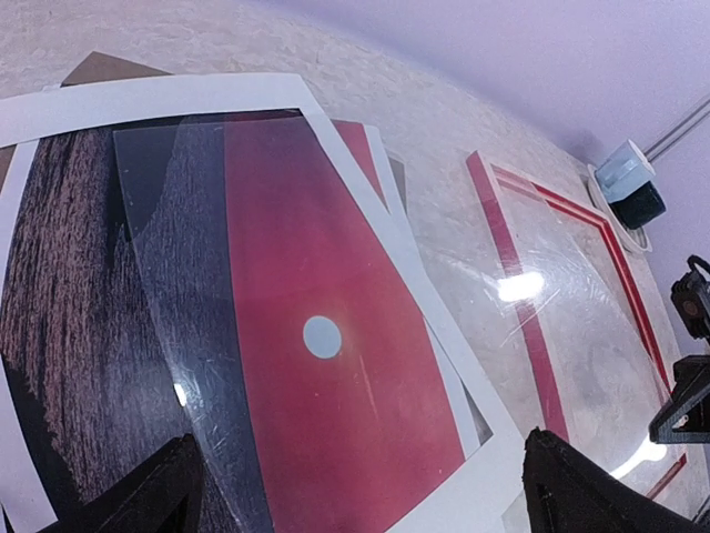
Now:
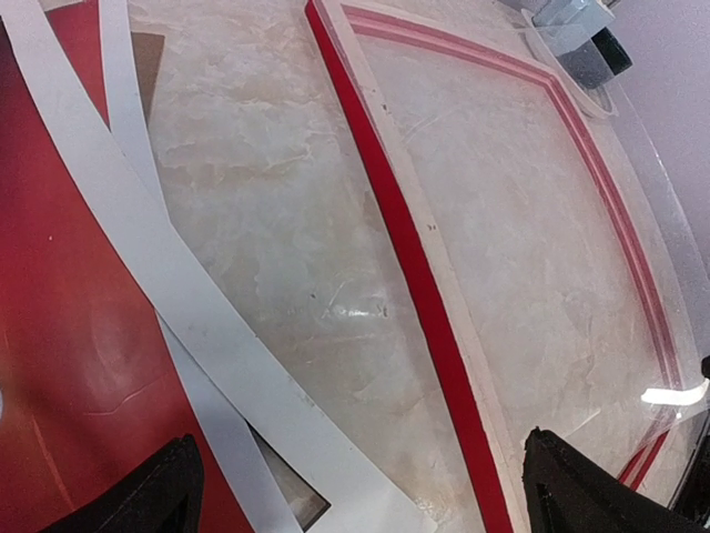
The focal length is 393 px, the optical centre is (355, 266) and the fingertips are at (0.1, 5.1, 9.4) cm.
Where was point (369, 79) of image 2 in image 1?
[510, 217]
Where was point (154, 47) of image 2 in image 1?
[399, 170]
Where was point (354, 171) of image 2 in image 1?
[499, 270]
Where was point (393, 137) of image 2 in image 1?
[522, 254]
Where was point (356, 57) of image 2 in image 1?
[503, 203]
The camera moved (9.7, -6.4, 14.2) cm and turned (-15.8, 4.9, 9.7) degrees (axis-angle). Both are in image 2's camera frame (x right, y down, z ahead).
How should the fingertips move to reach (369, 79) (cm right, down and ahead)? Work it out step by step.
In image 1: (510, 217)
Lens distortion: too large to triangulate
Estimated depth ≈ 21.2 cm
Right of the camera ≈ 0.8 cm
Down from the camera ≈ -11.0 cm
From the fingertips = (right, down, depth) − fingertips = (0.8, -11.0, 21.2) − (0.1, 5.1, 9.4) = (0.7, -16.1, 11.8) cm
If I closed now, would that point be between the fingertips? no
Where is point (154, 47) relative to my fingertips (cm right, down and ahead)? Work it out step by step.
In image 1: (399, 170)
Lens distortion: too large to triangulate
Estimated depth ≈ 17.2 cm
Right of the camera ≈ -11.0 cm
Down from the camera ≈ -12.0 cm
From the fingertips = (right, down, depth) − fingertips = (-11.0, -12.0, 17.2) − (0.1, 5.1, 9.4) = (-11.1, -17.1, 7.8) cm
If I closed now, would that point be between the fingertips? no
